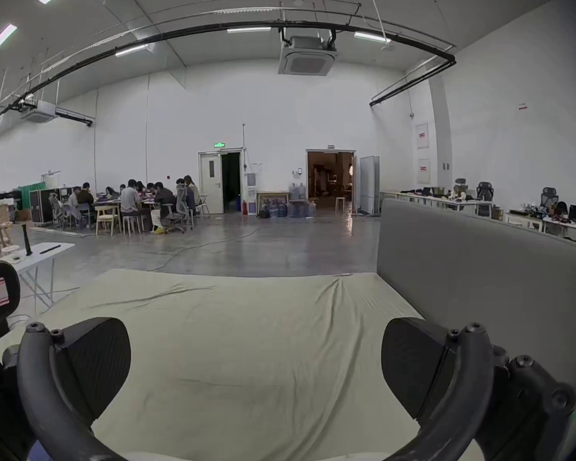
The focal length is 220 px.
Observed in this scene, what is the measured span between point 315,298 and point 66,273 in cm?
321.8

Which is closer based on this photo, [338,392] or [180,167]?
[338,392]

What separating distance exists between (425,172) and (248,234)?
636.4cm

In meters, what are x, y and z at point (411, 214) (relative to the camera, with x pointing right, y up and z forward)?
(0.643, 0.072, 1.063)

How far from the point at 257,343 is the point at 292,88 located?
7.555 m

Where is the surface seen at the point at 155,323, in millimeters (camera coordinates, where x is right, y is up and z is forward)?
(-594, -447, 864)

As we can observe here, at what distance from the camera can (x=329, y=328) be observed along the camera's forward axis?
3.060ft

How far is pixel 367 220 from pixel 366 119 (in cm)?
361.0

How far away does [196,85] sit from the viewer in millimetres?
6009

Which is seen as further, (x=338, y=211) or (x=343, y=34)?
(x=338, y=211)

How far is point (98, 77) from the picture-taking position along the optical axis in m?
4.668

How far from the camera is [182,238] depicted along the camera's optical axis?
4.108 meters

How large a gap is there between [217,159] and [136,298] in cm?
649.0

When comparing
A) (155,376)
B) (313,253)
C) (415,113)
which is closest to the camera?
(155,376)

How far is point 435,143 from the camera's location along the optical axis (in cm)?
601.4

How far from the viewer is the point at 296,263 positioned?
10.102 feet

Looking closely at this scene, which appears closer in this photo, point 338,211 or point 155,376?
point 155,376

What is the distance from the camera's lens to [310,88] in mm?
6453

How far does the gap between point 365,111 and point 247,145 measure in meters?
4.280

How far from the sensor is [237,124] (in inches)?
255.91

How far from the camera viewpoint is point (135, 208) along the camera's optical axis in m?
4.150

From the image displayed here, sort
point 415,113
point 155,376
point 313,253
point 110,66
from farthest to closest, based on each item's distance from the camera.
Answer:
point 415,113, point 110,66, point 313,253, point 155,376

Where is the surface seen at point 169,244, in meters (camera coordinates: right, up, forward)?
(-2.155, -0.284, 3.731)
